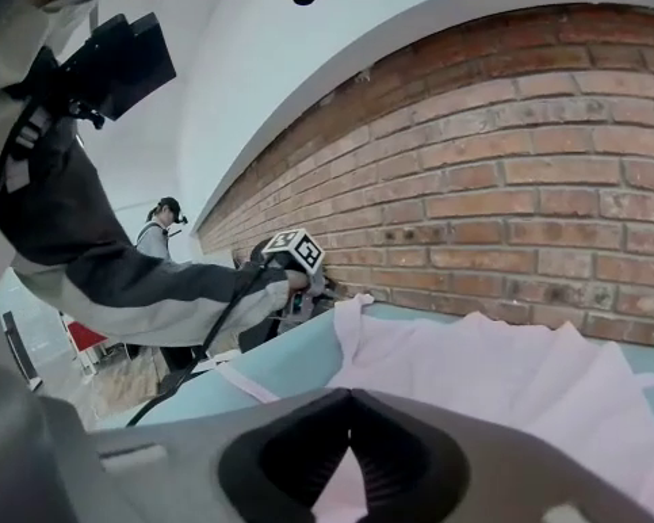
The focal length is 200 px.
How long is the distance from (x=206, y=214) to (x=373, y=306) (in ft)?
7.161

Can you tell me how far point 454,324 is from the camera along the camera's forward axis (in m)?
0.374

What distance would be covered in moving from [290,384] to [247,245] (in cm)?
122.9

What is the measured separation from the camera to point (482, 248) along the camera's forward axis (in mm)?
366

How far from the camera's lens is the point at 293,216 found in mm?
888

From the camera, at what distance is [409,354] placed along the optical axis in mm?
325

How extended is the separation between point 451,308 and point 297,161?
75.1cm

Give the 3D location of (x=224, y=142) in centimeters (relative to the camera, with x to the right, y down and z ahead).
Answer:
(-57.8, -66.5, 103.5)

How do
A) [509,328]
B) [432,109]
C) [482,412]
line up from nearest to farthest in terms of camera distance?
1. [482,412]
2. [509,328]
3. [432,109]

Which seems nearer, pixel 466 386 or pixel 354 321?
pixel 466 386

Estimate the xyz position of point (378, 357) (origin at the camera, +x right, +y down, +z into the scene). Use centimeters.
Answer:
(9.3, 17.5, 34.0)

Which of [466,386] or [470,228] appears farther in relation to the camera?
[470,228]

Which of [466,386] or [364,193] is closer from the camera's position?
[466,386]

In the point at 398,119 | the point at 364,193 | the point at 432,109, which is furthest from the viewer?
the point at 364,193

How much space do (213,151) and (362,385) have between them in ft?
5.057

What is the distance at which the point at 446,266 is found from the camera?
43.8 cm

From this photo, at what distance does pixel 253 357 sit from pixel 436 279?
19.18 inches

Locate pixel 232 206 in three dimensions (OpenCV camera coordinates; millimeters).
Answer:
(-716, -421, 1496)

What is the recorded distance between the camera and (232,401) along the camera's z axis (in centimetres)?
30.4

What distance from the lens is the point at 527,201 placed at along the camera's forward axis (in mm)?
281

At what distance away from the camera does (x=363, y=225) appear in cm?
61.0

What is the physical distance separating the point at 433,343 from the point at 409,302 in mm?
204

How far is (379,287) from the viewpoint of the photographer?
0.608 metres
